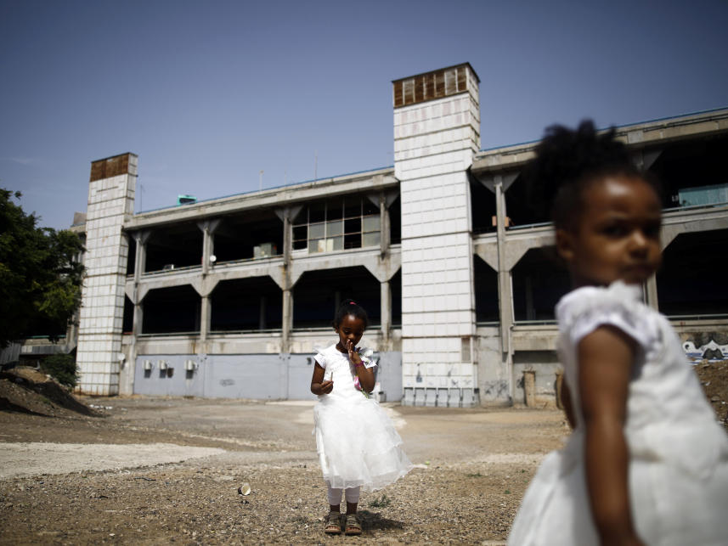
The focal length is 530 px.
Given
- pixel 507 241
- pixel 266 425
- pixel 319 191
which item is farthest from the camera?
pixel 319 191

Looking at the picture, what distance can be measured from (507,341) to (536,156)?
21.1m

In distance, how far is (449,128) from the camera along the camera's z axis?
2333cm

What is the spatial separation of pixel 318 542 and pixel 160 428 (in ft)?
38.1

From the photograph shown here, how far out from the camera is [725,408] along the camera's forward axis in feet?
35.6

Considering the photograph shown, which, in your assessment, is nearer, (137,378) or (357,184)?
(357,184)

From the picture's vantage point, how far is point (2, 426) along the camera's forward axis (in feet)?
34.8

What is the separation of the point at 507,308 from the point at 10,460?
18253 millimetres

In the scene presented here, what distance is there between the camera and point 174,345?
97.8 ft

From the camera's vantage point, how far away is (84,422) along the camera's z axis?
1379 centimetres

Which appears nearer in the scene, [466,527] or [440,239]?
[466,527]

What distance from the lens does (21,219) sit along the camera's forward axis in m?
15.9

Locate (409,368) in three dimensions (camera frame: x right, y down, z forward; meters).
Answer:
(1.98, 4.09, 22.96)

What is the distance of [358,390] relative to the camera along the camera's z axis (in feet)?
13.2

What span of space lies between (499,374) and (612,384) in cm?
2150

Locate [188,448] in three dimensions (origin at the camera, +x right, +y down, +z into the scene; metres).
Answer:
(-3.06, 3.07, 9.33)

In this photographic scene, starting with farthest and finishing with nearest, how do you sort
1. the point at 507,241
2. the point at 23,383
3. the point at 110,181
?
the point at 110,181 > the point at 507,241 > the point at 23,383

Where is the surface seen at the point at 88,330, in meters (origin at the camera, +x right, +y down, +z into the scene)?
(-16.54, 3.47, 32.16)

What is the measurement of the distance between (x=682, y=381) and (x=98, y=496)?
17.7ft

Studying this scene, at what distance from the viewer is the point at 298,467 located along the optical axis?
7.48 metres

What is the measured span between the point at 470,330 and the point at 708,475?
69.8ft

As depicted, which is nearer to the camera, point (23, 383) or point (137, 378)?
point (23, 383)

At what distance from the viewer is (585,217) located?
1.29 metres
